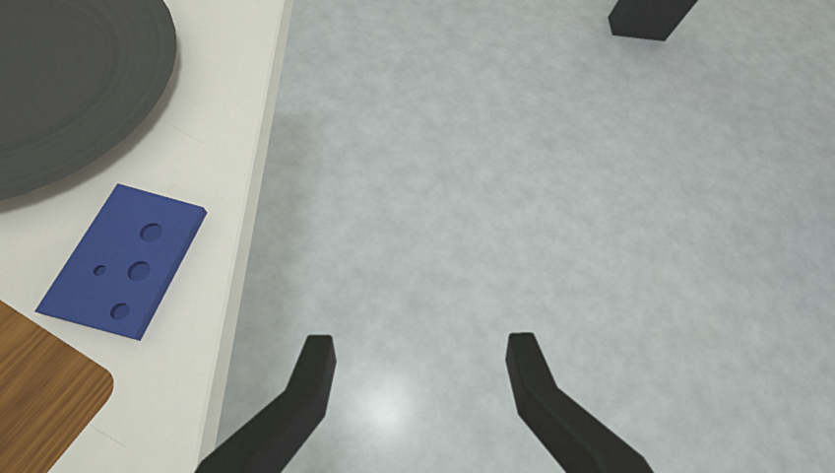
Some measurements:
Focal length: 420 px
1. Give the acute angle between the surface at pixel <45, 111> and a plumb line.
90 deg
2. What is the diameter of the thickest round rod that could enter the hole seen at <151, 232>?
0.5 inches
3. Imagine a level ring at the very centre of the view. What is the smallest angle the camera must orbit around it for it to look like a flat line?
66 deg
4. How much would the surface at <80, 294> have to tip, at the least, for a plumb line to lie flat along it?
90 deg
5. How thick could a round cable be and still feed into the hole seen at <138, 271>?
0.5 inches
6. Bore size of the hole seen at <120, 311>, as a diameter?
0.4 inches
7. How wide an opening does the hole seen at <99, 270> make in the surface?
0.3 inches
